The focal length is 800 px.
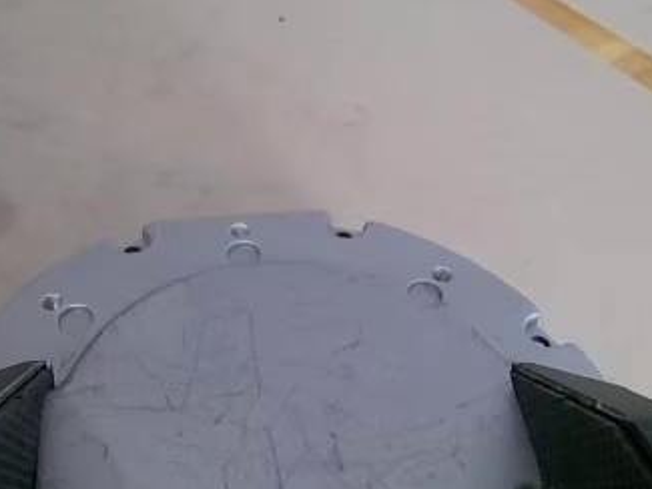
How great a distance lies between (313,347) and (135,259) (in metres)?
0.032

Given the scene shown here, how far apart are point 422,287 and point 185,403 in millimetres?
42

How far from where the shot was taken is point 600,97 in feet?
0.737

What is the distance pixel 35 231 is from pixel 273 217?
0.061 metres

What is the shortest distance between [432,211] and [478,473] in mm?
95

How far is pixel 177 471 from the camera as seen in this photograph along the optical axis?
0.090m

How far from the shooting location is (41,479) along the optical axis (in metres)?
0.086

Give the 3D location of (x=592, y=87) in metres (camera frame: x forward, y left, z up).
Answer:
(0.227, -0.070, 0.041)

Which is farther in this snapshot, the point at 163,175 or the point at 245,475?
the point at 163,175

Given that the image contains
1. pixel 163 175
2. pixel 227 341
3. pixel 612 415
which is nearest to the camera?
pixel 612 415

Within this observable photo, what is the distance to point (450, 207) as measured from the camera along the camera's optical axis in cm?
18.5

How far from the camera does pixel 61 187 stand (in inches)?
6.68

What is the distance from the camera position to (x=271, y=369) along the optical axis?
10.2 cm

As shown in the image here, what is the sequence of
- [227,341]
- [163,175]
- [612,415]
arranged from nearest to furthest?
[612,415] → [227,341] → [163,175]

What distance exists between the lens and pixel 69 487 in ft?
0.282

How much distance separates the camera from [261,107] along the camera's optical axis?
0.200 metres

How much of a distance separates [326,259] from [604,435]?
5.1 cm

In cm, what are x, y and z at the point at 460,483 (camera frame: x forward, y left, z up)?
(9.4, -1.6, -2.8)

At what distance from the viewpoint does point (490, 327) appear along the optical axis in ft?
0.381

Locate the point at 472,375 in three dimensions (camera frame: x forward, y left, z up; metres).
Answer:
(0.106, -0.019, -0.017)

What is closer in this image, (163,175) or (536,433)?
(536,433)

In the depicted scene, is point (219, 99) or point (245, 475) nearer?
point (245, 475)

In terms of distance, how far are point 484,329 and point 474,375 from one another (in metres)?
0.011
